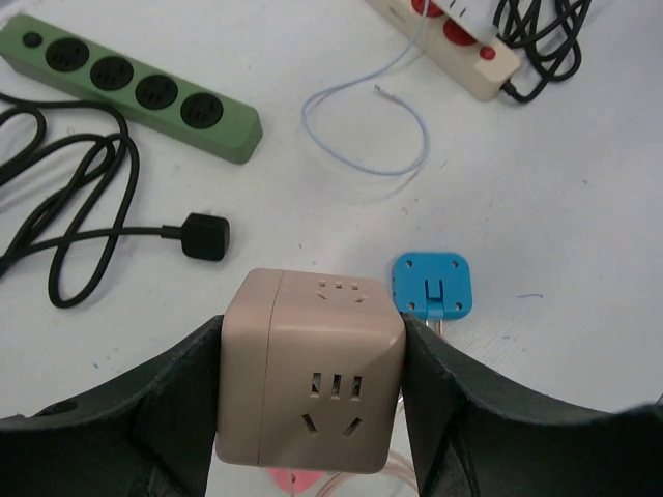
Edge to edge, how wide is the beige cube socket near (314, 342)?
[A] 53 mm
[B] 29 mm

[A]

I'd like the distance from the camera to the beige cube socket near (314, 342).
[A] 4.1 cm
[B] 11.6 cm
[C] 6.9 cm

[B]

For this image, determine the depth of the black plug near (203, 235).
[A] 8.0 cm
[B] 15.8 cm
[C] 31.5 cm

[C]

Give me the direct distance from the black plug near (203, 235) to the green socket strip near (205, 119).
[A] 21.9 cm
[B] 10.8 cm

[B]

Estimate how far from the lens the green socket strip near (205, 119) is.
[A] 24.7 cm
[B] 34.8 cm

[B]

